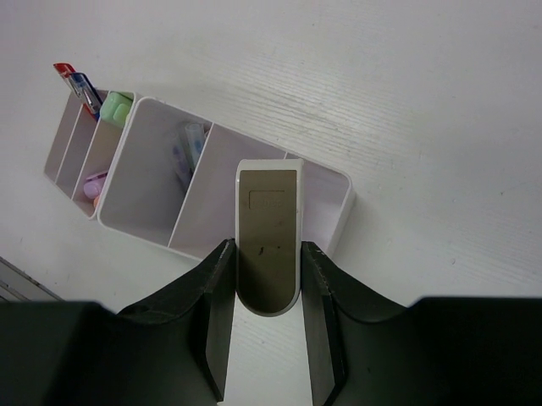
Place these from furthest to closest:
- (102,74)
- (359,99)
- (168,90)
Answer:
1. (102,74)
2. (168,90)
3. (359,99)

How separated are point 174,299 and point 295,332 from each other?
254 mm

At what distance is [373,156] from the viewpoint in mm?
303

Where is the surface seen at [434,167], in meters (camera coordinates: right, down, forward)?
(0.144, -0.030, 0.286)

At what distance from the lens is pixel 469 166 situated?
0.912ft

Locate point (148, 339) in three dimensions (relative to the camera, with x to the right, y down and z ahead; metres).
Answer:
(-0.017, 0.020, 0.047)

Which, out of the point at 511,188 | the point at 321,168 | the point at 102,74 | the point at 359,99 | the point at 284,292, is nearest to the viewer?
the point at 284,292

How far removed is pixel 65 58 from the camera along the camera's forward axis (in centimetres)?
43.2

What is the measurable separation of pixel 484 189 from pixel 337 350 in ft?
0.872

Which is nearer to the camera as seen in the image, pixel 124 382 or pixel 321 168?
pixel 124 382

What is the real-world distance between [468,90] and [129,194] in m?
0.291

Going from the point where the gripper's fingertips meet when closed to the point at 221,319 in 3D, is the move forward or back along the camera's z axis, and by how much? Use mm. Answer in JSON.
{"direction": "back", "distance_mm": 43}

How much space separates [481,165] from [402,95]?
0.090 metres

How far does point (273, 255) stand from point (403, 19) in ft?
0.930

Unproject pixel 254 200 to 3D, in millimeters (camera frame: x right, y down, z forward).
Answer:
(-6, -1, 137)

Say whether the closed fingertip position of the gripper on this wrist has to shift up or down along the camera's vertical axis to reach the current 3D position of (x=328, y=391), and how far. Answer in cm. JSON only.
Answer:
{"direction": "down", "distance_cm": 2.4}

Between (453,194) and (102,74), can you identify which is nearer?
(453,194)

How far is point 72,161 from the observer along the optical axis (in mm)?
304

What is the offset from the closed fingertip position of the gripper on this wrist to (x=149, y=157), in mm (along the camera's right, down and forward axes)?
(-88, -53, 98)

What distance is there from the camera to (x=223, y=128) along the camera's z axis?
0.232m

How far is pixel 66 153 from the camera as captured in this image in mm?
298

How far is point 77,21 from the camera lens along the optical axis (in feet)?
1.416

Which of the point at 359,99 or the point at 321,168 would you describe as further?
the point at 359,99

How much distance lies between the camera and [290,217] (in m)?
0.134

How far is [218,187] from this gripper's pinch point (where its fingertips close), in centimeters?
12.3

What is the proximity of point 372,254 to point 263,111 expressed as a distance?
0.175 metres

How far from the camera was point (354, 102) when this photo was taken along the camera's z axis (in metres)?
0.313
